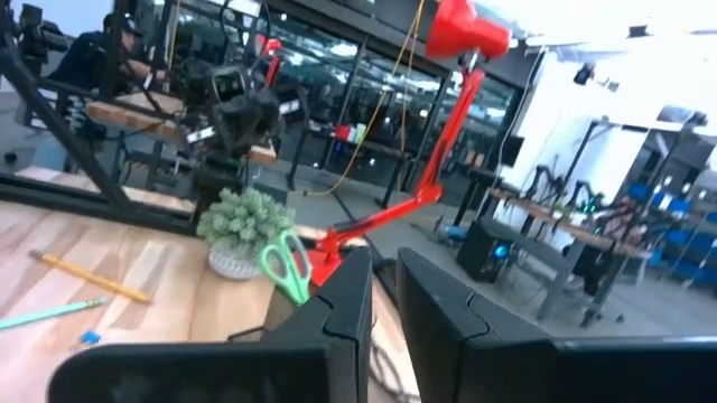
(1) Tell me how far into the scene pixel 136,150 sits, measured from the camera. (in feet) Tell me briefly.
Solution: Roughly 6.0 ft from the viewpoint.
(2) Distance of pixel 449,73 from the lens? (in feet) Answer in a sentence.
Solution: I'd estimate 15.7 ft.
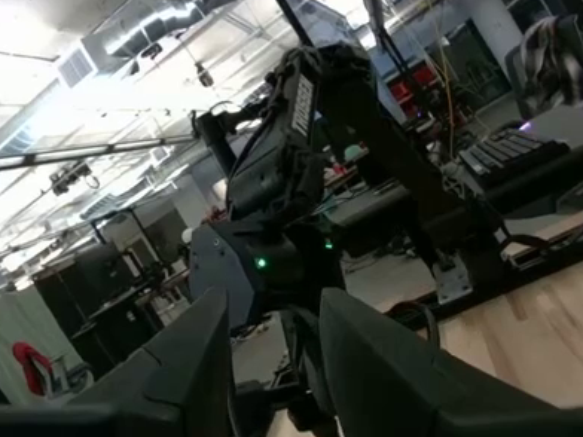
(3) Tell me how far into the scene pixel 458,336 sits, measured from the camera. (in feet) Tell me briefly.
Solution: Roughly 2.3 ft from the viewpoint.
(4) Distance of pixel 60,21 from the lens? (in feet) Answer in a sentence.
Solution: I'd estimate 11.5 ft.
